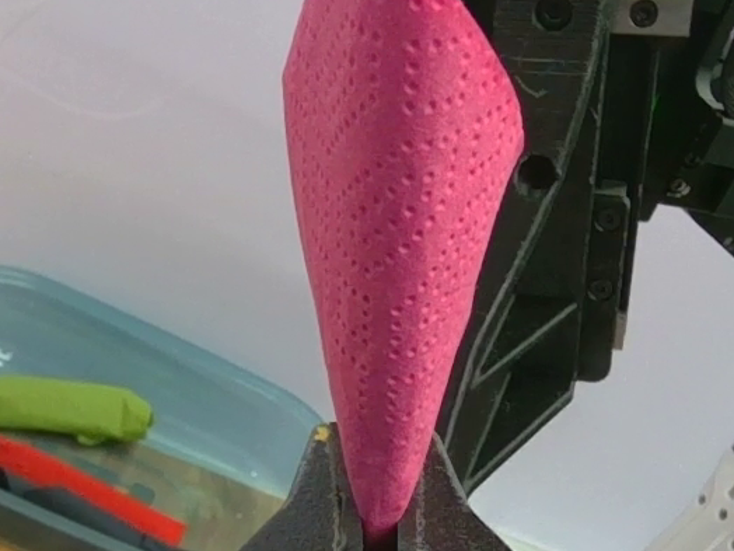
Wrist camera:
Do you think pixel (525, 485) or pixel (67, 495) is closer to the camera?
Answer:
Pixel (67, 495).
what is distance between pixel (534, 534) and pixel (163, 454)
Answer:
~0.394 metres.
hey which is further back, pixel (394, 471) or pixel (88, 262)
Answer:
Pixel (88, 262).
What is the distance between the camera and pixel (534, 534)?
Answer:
~0.929 metres.
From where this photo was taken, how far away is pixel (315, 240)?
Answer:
~0.096 metres.
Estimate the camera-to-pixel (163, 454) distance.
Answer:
~0.795 metres.
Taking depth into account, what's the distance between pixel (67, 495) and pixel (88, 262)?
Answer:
~0.218 metres.
